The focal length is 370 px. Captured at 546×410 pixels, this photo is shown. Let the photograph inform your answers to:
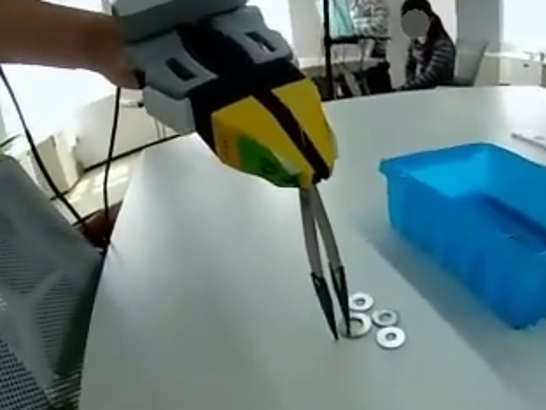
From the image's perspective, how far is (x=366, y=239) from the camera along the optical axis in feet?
0.920

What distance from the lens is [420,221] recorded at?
245 mm

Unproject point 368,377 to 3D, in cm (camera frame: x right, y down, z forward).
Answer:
(4.5, 8.4, 16.3)

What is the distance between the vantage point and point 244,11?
20.1 cm

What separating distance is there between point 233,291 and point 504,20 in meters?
5.244

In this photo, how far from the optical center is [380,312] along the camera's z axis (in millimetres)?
203

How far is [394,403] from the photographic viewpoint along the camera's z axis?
145 mm

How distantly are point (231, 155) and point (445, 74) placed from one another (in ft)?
7.384

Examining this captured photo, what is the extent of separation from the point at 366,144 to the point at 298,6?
408.0cm

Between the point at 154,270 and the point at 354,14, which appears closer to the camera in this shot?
the point at 154,270

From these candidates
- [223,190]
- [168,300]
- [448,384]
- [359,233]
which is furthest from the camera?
[223,190]

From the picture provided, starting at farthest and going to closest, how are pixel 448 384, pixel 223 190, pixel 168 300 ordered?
pixel 223 190 → pixel 168 300 → pixel 448 384

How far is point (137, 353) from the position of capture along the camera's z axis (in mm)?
217

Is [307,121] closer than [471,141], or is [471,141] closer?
[307,121]

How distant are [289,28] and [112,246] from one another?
13.743 feet

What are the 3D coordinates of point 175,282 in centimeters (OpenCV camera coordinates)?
(-7.8, 5.7, 28.2)

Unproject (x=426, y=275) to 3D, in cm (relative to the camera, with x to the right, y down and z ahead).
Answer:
(10.0, 4.6, 22.5)

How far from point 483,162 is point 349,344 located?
221mm

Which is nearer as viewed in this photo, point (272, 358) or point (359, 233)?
point (272, 358)

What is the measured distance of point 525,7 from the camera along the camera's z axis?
12.288ft

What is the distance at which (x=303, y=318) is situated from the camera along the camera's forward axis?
214 mm

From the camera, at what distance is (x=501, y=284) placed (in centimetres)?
16.9

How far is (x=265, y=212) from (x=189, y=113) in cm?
20.6
